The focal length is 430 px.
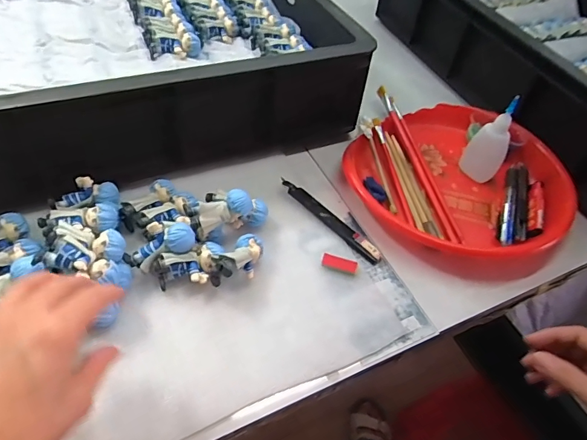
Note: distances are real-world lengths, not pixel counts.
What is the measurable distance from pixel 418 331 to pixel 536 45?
36.6 cm

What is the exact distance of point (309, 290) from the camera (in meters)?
0.406

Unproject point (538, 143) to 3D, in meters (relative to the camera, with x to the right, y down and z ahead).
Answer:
(0.296, -0.092, 0.519)

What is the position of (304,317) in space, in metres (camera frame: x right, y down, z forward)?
(0.011, 0.088, 0.388)

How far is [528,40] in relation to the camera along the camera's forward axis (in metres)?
0.501

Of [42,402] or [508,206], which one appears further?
[508,206]

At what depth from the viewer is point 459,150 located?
1.770ft

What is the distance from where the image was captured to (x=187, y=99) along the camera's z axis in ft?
1.335

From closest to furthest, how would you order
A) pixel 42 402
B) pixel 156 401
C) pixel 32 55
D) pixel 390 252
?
pixel 42 402
pixel 156 401
pixel 390 252
pixel 32 55

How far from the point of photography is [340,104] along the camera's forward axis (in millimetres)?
526

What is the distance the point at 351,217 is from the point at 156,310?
22.3cm

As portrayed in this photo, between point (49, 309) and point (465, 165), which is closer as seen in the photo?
point (49, 309)

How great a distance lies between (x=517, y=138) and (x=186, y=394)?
48.5 cm

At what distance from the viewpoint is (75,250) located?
339 mm

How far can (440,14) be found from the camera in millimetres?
623

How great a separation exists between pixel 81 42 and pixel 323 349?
0.478 metres

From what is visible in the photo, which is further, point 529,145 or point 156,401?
point 529,145

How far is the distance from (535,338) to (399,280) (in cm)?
12.5

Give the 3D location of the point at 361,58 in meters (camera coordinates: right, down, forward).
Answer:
(0.078, -0.182, 0.487)

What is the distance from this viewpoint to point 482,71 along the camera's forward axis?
59.7 cm

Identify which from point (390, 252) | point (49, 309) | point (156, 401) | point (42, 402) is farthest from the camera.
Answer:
point (390, 252)

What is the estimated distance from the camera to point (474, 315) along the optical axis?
1.358 feet

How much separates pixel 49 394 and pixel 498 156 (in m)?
0.473
